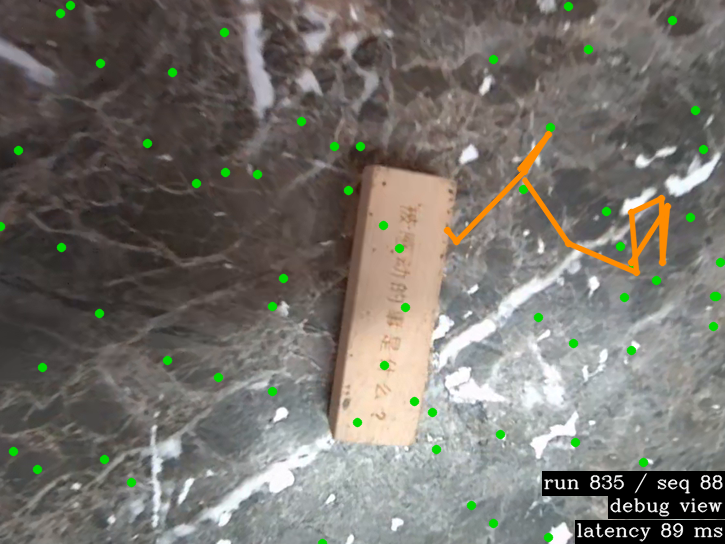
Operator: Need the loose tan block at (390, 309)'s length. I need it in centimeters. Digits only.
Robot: 7.6
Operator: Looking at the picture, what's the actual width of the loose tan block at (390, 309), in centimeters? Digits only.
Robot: 2.8
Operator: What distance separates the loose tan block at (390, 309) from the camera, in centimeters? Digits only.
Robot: 15.6
